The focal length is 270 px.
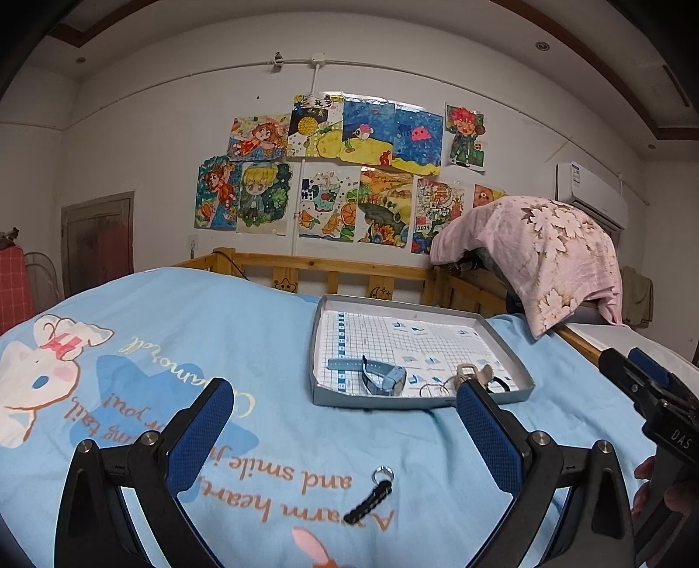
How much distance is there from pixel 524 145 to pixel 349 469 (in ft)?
5.626

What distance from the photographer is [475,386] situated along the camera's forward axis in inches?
3.75

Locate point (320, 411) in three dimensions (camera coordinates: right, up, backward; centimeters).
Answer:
(-3.0, -12.9, -30.7)

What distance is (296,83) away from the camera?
3.236ft

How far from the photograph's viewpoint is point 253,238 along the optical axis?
1.213 m

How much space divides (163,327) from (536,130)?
191.3 centimetres

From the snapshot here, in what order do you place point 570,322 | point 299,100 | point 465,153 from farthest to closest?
point 465,153
point 299,100
point 570,322

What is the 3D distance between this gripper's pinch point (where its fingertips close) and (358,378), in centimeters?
25.3

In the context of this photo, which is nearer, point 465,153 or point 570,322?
point 570,322

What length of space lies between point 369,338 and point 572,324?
1.753ft

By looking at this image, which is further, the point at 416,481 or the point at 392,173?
the point at 392,173

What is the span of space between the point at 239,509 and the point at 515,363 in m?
0.466

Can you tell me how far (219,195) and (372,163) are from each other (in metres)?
0.756

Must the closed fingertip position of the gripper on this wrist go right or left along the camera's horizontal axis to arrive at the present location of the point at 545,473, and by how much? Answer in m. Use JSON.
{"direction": "right", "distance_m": 0.053}

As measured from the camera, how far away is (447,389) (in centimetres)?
36.5

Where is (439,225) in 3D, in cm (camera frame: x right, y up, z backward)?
(46.1, 38.8, -122.5)

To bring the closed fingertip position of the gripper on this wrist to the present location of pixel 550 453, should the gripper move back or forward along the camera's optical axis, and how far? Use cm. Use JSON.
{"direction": "back", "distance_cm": 7.9}

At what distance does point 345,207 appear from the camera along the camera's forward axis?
46.85 inches

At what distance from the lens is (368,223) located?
121.6 cm

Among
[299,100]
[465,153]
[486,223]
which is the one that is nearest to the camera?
[486,223]

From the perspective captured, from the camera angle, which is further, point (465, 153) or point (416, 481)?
point (465, 153)

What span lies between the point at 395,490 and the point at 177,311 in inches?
14.87

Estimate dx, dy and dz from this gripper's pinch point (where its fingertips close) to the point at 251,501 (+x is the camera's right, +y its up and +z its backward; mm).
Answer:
(-78, -129, -40)

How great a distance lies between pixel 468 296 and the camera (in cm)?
100.7

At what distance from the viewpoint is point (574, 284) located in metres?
0.469

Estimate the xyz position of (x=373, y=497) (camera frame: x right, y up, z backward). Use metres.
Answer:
(0.024, -0.170, -0.192)

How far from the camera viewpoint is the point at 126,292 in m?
0.370
